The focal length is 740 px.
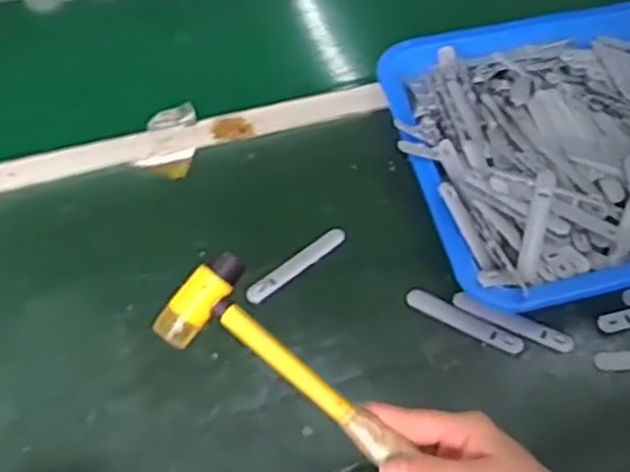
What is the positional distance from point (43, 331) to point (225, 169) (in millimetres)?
207

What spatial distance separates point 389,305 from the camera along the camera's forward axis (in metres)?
0.576

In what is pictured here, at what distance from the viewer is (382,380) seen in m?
0.526

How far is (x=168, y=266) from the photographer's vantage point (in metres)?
0.619

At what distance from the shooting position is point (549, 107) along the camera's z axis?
0.639 meters

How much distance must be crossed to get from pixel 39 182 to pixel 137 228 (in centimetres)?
11.3

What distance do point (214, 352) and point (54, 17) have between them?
63.2 centimetres

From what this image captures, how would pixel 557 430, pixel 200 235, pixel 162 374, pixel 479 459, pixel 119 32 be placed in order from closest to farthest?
pixel 479 459, pixel 557 430, pixel 162 374, pixel 200 235, pixel 119 32

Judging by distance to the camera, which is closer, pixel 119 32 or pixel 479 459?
pixel 479 459

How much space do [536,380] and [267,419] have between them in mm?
193

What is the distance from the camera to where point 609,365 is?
0.517 metres

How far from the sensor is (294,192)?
659 mm

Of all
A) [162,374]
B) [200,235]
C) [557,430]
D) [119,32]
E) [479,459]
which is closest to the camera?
[479,459]

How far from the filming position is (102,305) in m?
0.595

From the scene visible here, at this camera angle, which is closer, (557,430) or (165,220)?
(557,430)

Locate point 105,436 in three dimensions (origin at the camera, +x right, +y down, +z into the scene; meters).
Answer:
(-0.143, 0.138, 0.521)

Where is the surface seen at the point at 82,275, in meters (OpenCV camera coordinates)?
(-0.184, 0.032, 0.614)

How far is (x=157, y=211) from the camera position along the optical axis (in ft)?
2.141

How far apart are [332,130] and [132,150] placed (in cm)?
18.3

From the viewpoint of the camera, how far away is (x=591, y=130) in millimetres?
632

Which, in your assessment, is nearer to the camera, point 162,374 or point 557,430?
point 557,430

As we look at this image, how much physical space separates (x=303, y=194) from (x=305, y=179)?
1.6cm

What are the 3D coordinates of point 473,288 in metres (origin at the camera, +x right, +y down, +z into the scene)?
(0.115, 0.038, 0.530)
